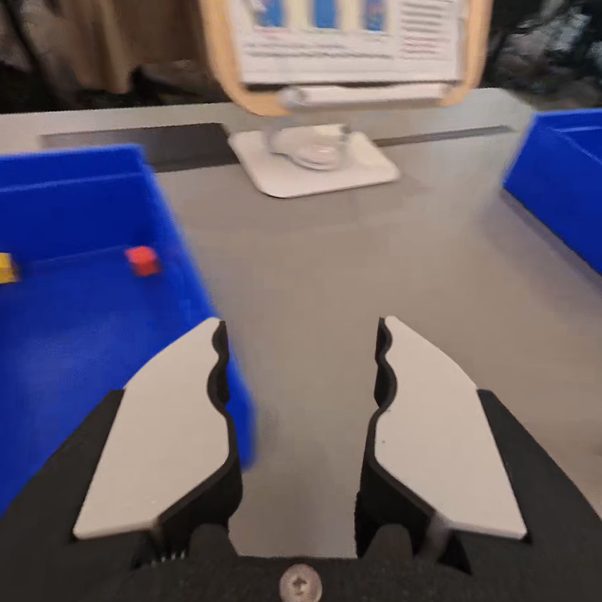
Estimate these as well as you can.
The spot at x=346, y=212 is at a depth of 50 centimetres.
The distance of the table @ x=340, y=272 from the spot at x=481, y=299 is about 17 centimetres.
The estimated depth of the spot at x=144, y=292 from the camera is 36 centimetres.
The spot at x=564, y=194 and the spot at x=485, y=346 sit about 28 centimetres from each other.
The straight-line distance between the spot at x=346, y=212 and the spot at x=144, y=292 is 28 centimetres.
